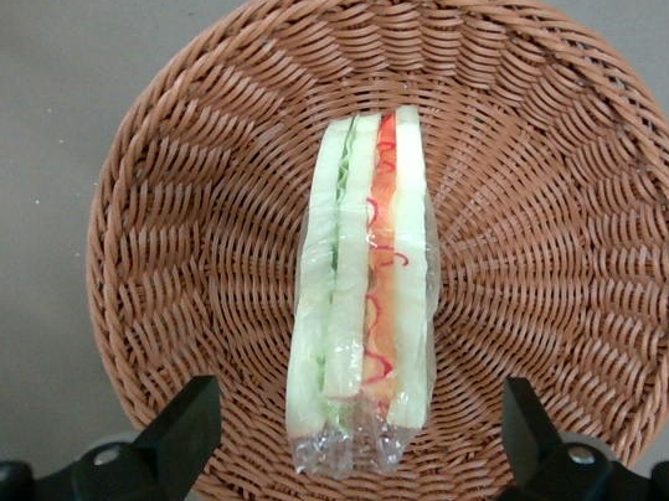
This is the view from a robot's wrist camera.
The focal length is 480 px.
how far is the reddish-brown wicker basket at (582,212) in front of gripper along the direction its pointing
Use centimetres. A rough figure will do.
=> 11 centimetres.
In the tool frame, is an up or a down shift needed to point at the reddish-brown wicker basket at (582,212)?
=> Up.
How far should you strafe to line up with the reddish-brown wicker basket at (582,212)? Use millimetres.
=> 112 millimetres to the right.
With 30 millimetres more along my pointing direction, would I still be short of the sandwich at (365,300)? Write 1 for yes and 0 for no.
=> 0
